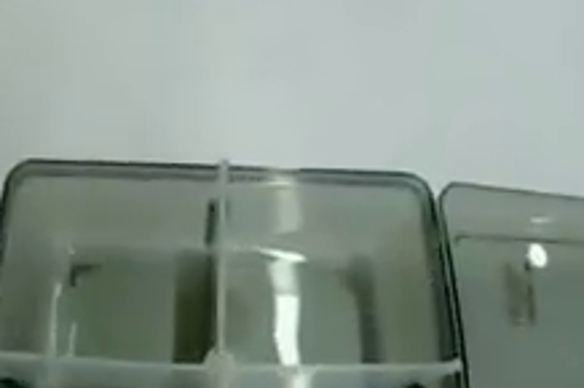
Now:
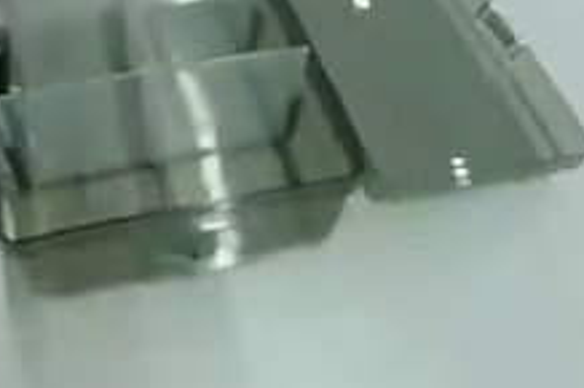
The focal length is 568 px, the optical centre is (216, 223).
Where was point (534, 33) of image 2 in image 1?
out of view
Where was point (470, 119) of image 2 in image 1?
out of view
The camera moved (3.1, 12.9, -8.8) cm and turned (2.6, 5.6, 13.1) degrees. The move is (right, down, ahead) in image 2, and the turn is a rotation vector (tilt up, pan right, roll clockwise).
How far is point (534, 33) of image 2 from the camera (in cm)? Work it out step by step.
In image 1: out of view, so can't triangulate
Depth: about 28.6 cm
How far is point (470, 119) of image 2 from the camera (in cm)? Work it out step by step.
In image 1: out of view, so can't triangulate
Depth: about 21.1 cm
